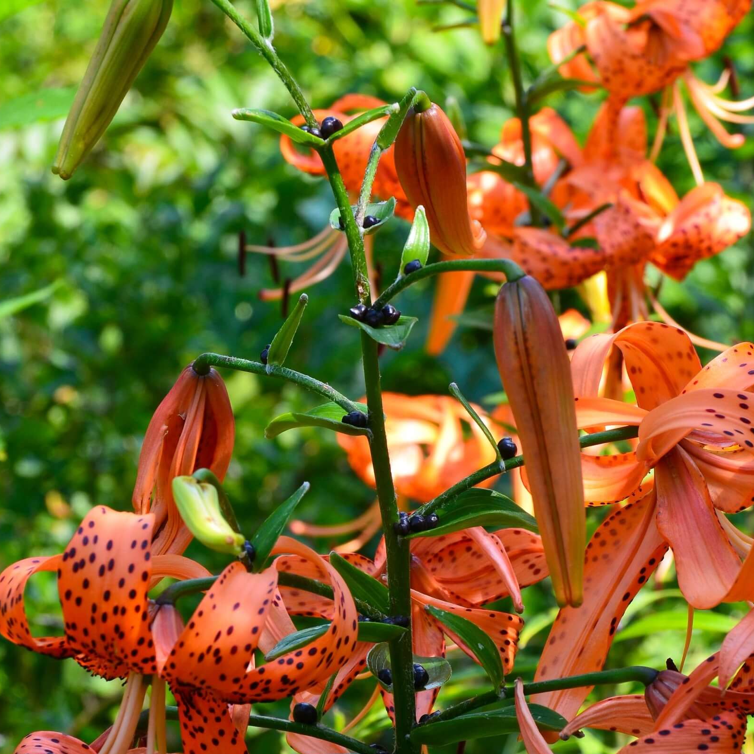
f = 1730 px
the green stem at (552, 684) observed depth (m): 0.435
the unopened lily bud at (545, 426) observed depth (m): 0.421
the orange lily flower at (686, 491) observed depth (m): 0.471
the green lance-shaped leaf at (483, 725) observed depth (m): 0.441
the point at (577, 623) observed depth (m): 0.472
